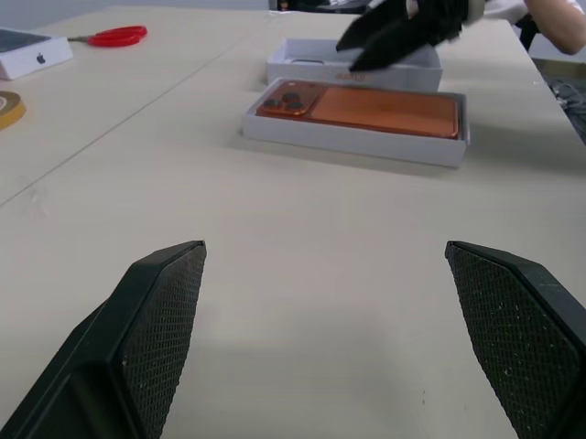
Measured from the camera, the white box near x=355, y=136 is 27.0 centimetres away.
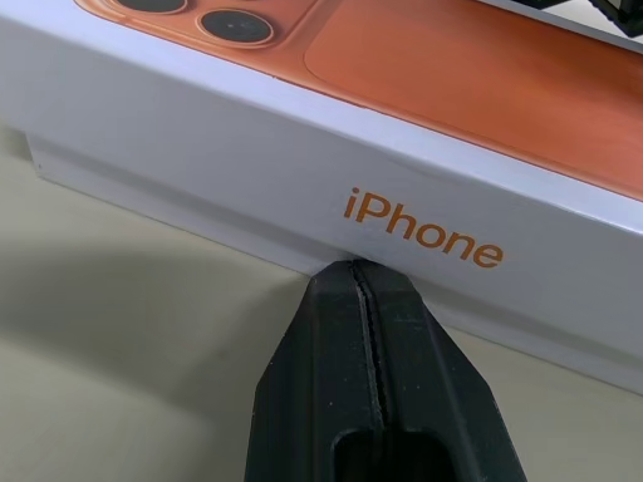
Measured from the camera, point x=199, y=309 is 9.8 centimetres away.
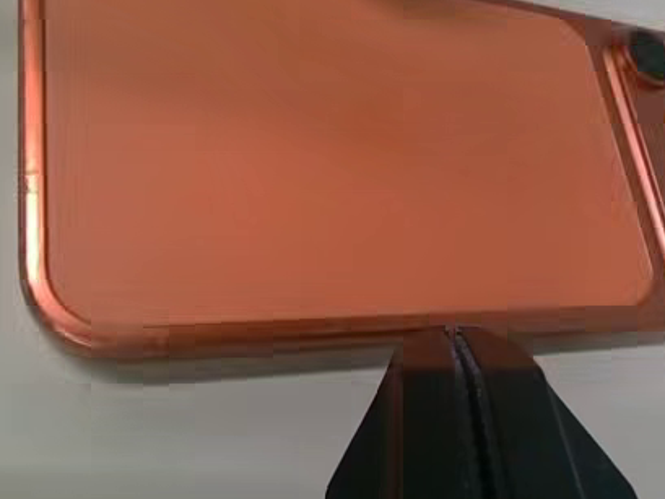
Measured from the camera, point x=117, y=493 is 9.3 centimetres away.
